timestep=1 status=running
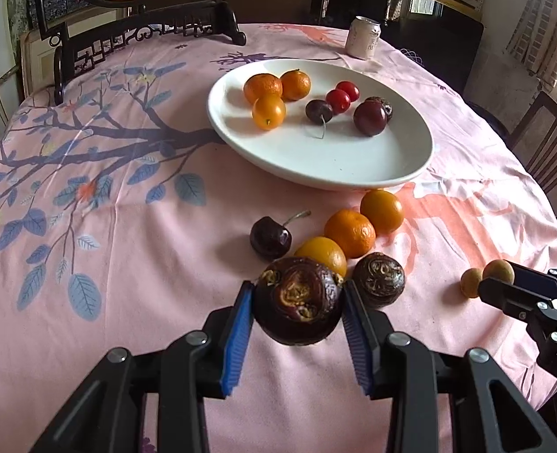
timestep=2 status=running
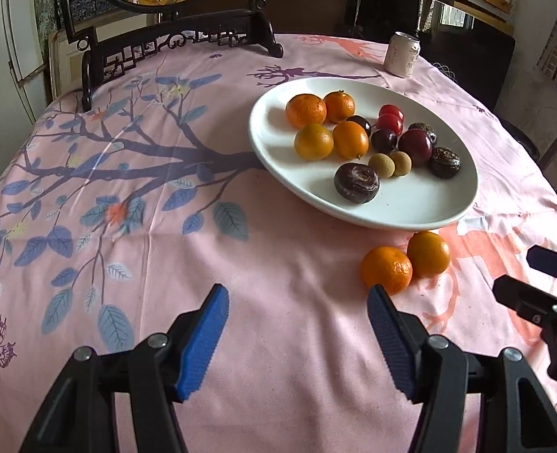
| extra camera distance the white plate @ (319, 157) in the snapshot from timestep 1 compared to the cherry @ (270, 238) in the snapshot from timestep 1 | 7 cm |
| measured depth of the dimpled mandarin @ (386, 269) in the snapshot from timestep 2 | 17 cm |
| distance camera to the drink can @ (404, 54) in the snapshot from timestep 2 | 42 cm |
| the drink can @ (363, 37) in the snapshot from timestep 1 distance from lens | 44 cm |
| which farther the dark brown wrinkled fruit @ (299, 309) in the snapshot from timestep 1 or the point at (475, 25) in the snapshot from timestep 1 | the point at (475, 25) in the snapshot from timestep 1 |
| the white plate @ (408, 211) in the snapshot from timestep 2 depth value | 23 cm |
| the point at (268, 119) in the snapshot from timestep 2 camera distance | 28 cm |
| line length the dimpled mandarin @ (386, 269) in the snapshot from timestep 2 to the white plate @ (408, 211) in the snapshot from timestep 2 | 9 cm |
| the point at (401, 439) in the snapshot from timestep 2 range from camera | 12 cm |
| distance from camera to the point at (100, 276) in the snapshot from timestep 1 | 17 cm |
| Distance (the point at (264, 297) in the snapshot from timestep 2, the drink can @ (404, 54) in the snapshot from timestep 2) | 52 cm |
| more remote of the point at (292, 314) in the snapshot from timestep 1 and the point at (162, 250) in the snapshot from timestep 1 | the point at (162, 250) in the snapshot from timestep 1 |
